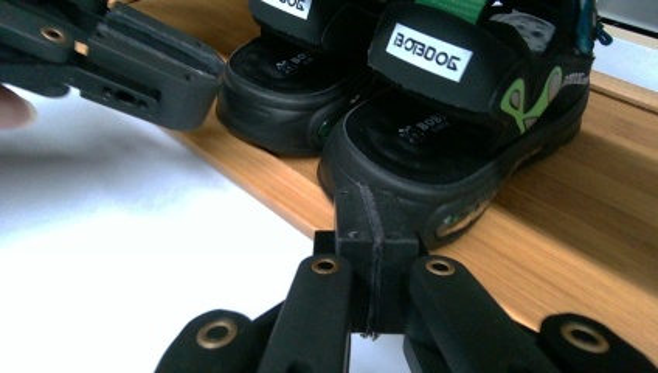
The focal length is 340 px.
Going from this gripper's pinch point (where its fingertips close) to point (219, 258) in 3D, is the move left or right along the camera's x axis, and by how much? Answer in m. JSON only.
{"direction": "left", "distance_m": 0.055}

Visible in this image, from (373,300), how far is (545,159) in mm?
157

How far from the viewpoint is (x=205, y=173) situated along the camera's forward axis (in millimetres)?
172

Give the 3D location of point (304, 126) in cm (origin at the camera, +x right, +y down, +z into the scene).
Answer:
(-1.1, -2.8, 15.9)

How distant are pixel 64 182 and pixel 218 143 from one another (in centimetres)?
7.6

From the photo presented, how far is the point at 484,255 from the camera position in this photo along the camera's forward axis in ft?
0.47

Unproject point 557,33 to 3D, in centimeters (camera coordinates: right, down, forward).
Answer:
(8.7, -5.8, 12.7)

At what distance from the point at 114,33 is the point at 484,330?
130 millimetres

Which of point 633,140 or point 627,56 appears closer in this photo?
point 633,140

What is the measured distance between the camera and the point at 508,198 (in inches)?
6.47

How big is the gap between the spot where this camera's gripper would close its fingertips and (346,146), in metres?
0.03

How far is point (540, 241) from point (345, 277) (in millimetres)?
124

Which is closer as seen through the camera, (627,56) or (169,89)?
(169,89)

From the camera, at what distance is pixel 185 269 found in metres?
0.14

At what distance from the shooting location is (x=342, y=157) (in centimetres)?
13.7

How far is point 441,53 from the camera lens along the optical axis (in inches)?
4.14

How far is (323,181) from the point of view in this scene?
15.1 cm

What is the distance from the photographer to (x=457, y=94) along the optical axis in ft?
0.35

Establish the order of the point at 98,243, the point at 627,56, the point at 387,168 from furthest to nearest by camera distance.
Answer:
the point at 627,56
the point at 98,243
the point at 387,168

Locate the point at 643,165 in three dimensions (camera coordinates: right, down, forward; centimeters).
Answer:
(17.3, -1.1, 18.4)

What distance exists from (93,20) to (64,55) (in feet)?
0.10

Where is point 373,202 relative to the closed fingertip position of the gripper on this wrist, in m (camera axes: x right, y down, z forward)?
(0.004, -0.002, -0.019)

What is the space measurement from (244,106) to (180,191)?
0.05 meters

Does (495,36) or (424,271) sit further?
(495,36)

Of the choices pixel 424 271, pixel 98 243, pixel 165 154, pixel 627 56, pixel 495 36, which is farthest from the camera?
pixel 627 56

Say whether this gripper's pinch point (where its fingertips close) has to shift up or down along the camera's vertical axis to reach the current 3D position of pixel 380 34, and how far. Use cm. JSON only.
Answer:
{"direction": "up", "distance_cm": 5.9}

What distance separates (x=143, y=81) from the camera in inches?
4.35
